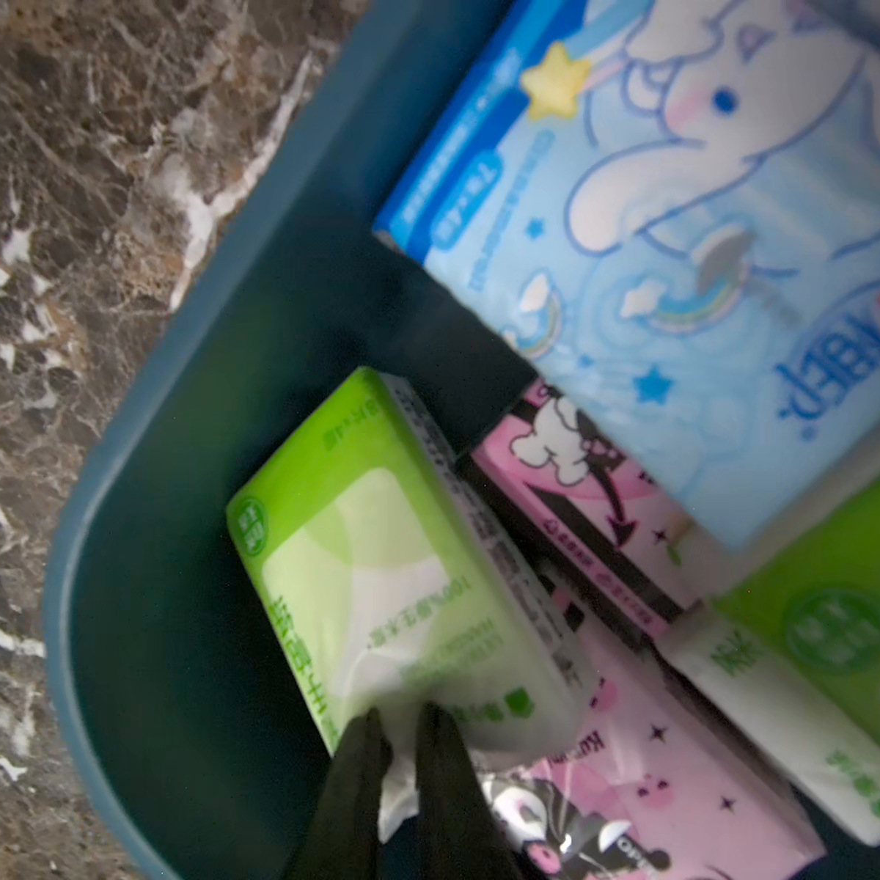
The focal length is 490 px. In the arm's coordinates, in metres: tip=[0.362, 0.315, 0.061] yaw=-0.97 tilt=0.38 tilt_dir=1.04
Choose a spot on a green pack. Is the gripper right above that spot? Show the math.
Green pack: at (380, 580)
Going straight down, the gripper lands at: (396, 731)
Gap right in the image ~ -0.004 m
Gap up in the image ~ 0.028 m
Image right, in the arm's axes = (cos(yaw), sin(yaw)) = (cos(-0.97), sin(-0.97)) = (0.565, -0.825)
Image up, in the arm's axes = (-sin(yaw), cos(yaw)) = (0.825, 0.565)
Move = gap right * image right + gap up * image up = -0.004 * (0.565, -0.825) + 0.028 * (0.825, 0.565) = (0.021, 0.019) m
Goal = tip + move = (0.362, 0.315) + (0.021, 0.019) = (0.383, 0.334) m
Length of the move = sqrt(0.021**2 + 0.019**2) = 0.028 m
Lined up (within 0.02 m)? 0.028 >= 0.02, so no
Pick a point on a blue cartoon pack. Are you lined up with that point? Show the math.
Blue cartoon pack: at (724, 251)
Going straight down, the gripper lands at: (396, 731)
Gap right in the image ~ 0.044 m
Gap up in the image ~ 0.078 m
Image right, in the arm's axes = (cos(yaw), sin(yaw)) = (cos(-0.97), sin(-0.97)) = (0.565, -0.825)
Image up, in the arm's axes = (-sin(yaw), cos(yaw)) = (0.825, 0.565)
Move = gap right * image right + gap up * image up = 0.044 * (0.565, -0.825) + 0.078 * (0.825, 0.565) = (0.089, 0.008) m
Goal = tip + move = (0.362, 0.315) + (0.089, 0.008) = (0.451, 0.323) m
Length of the move = sqrt(0.089**2 + 0.008**2) = 0.089 m
Lined up (within 0.02 m)? 0.089 >= 0.02, so no
